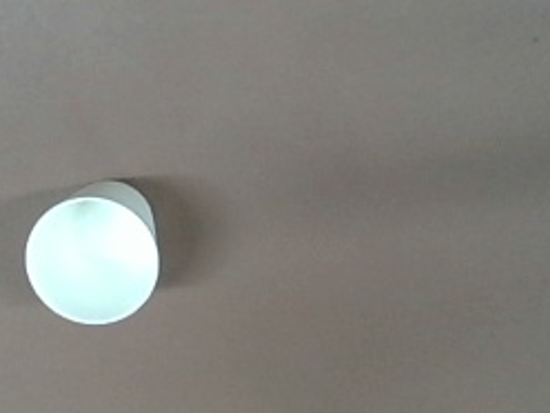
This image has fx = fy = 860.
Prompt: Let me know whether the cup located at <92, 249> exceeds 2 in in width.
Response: Yes

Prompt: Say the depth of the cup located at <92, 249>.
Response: Around 19.2 in

